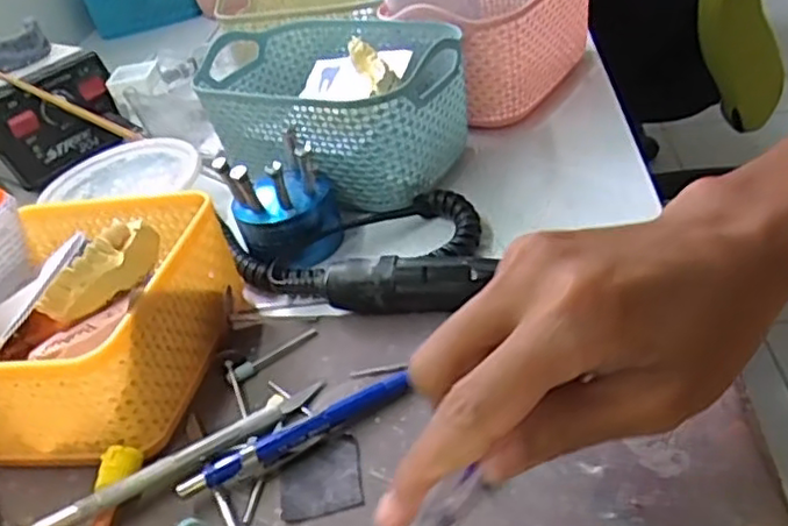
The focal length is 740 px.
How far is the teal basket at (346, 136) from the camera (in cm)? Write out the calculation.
Edges: (192, 87), (466, 87)
Physical size ≈ 18.4 cm
Size in the image = 466 − 192 = 274 px
Depth = focal length × physical size / size in the image = 740 × 18.4 / 274 = 49.7 cm
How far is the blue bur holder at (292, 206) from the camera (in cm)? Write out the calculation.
Edges: (240, 165), (305, 268)
Physical size ≈ 7.1 cm
Size in the image = √((305 − 240)² + (268 − 165)²) = 122 px
Depth = focal length × physical size / size in the image = 740 × 7.1 / 122 = 43.1 cm
